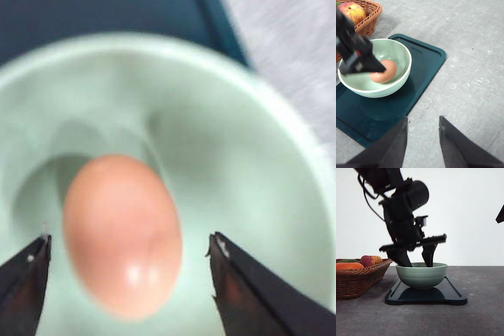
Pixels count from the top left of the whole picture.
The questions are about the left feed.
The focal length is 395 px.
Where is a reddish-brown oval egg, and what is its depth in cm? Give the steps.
Pixel: (123, 234)
Opposite edges: (122, 155), (122, 318)
Size in the image = 318 − 155 = 163 px
Actual size ≈ 5.8 cm
Distance = focal length × actual size / size in the image = 395 × 5.8 / 163 = 14.1 cm
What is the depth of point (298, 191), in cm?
13.5
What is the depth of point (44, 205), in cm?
16.9
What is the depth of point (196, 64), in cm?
12.8
